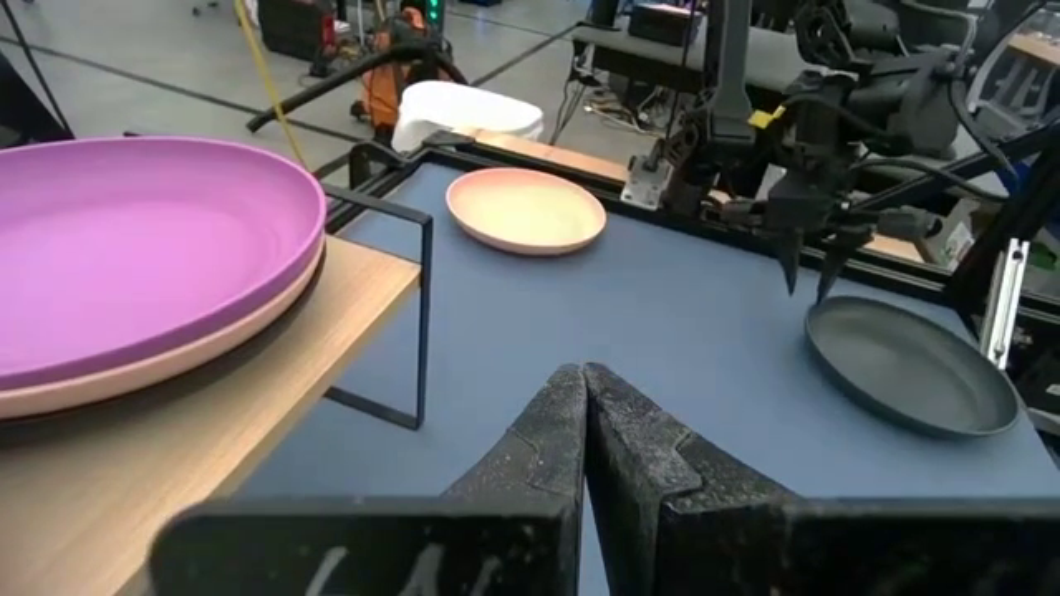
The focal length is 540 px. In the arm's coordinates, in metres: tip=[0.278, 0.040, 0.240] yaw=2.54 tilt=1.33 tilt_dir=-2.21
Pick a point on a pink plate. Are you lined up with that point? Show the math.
Pink plate: at (149, 373)
Where the gripper would land, going straight down: below the image
Gap right in the image ≈ -0.127 m
Gap up in the image ≈ 0.050 m
Image right, in the arm's axes = (cos(yaw), sin(yaw)) = (cos(2.54), sin(2.54)) = (-0.824, 0.566)
Image up, in the arm's axes = (-sin(yaw), cos(yaw)) = (-0.566, -0.824)
Move = gap right × image right + gap up × image up = -0.127 × (-0.824, 0.566) + 0.050 × (-0.566, -0.824) = (0.076, -0.113) m
New position = tip + move = (0.278, 0.040) + (0.076, -0.113) = (0.354, -0.073) m
Distance to move = √(0.076² + (-0.113)²) = 0.136 m
Lined up (within 0.02 m)? 0.136 ≥ 0.02, so no
